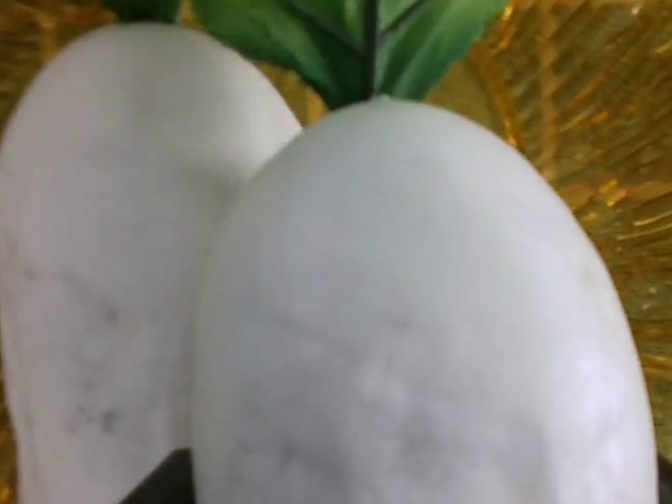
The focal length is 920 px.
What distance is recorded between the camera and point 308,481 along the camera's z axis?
0.272 feet

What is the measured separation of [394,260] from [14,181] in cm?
7.3

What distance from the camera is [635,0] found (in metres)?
0.18

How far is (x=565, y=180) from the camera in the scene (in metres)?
0.19

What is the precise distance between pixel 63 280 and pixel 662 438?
0.13 metres

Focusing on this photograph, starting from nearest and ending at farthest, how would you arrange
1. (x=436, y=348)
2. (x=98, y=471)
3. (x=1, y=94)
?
1. (x=436, y=348)
2. (x=98, y=471)
3. (x=1, y=94)

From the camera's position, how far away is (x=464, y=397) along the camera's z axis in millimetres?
82

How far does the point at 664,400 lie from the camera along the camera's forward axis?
0.640 ft

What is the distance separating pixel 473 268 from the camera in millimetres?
86

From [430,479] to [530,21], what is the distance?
0.12 meters

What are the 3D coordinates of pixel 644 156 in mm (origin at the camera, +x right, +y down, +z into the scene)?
(63, -20, 187)

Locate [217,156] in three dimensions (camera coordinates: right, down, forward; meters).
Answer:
(-0.017, -0.014, 0.135)

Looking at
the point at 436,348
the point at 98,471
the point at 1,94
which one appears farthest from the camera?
the point at 1,94

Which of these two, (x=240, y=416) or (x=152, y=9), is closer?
(x=240, y=416)

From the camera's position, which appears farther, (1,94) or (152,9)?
(1,94)

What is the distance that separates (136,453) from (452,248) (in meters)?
0.06

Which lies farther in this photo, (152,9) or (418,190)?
(152,9)

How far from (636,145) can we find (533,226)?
10.6cm

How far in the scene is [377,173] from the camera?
0.09 m

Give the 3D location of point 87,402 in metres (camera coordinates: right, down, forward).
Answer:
(-0.034, 0.021, 0.129)

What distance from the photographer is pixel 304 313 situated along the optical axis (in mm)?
86

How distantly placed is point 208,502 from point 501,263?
37mm

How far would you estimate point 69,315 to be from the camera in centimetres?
13.1
